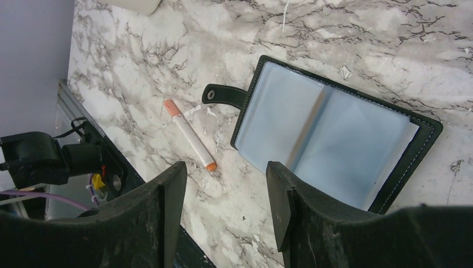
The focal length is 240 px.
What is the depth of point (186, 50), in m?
0.313
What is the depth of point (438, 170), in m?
0.164
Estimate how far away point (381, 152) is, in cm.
17.1
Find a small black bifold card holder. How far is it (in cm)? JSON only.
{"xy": [352, 142], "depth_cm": 18.4}
